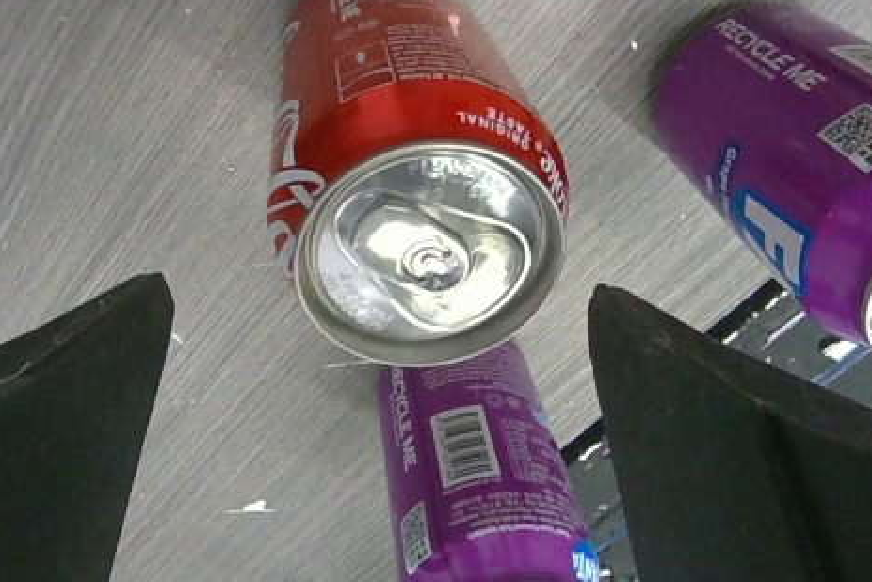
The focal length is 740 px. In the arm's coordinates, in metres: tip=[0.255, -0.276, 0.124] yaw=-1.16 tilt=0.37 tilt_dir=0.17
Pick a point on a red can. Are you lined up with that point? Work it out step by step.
Red can: at (419, 200)
Where the gripper would land: (376, 292)
Error right in the image ≈ 0.007 m
Error up in the image ≈ 0.022 m
Image right, in the arm's axes = (cos(yaw), sin(yaw)) = (cos(-1.16), sin(-1.16)) = (0.399, -0.917)
Image up, in the arm's axes = (-sin(yaw), cos(yaw)) = (0.917, 0.399)
Move = error right × image right + error up × image up = 0.007 × (0.399, -0.917) + 0.022 × (0.917, 0.399) = (0.023, 0.002) m
New position = tip + move = (0.255, -0.276) + (0.023, 0.002) = (0.278, -0.274) m
Length of the move = √(0.023² + 0.002²) = 0.023 m
Lined up (within 0.02 m)? 0.023 ≥ 0.02, so no
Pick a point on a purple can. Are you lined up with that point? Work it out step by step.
Purple can: at (842, 157)
Where the gripper would land: (376, 292)
Error right in the image ≈ 0.112 m
Error up in the image ≈ 0.016 m
Image right, in the arm's axes = (cos(yaw), sin(yaw)) = (cos(-1.16), sin(-1.16)) = (0.399, -0.917)
Image up, in the arm's axes = (-sin(yaw), cos(yaw)) = (0.917, 0.399)
Move = error right × image right + error up × image up = 0.112 × (0.399, -0.917) + 0.016 × (0.917, 0.399) = (0.059, -0.096) m
New position = tip + move = (0.255, -0.276) + (0.059, -0.096) = (0.314, -0.372) m
Length of the move = √(0.059² + (-0.096)²) = 0.113 m
Lined up (within 0.02 m)? 0.113 ≥ 0.02, so no
